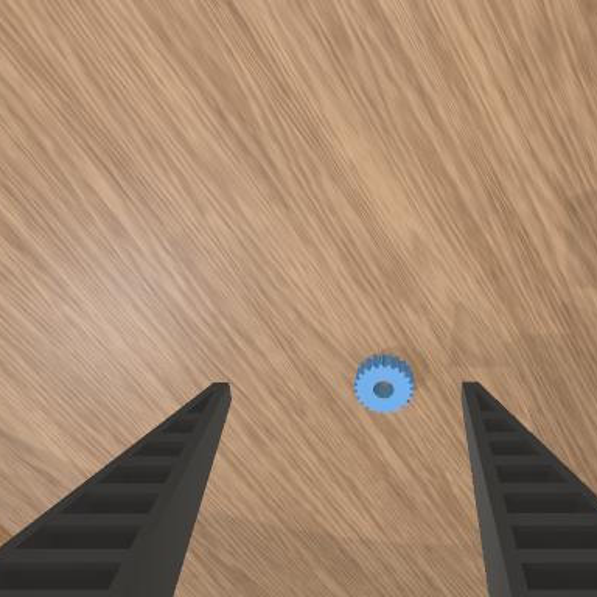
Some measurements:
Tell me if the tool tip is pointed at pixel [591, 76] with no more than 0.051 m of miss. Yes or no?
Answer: no
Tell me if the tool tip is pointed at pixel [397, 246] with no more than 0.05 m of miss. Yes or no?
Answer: no
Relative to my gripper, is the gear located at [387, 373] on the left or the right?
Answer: It's right for the gear located at [387, 373].
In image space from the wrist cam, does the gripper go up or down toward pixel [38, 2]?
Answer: Direction: up.
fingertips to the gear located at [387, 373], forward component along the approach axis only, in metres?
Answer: That'd be 0.231 m.
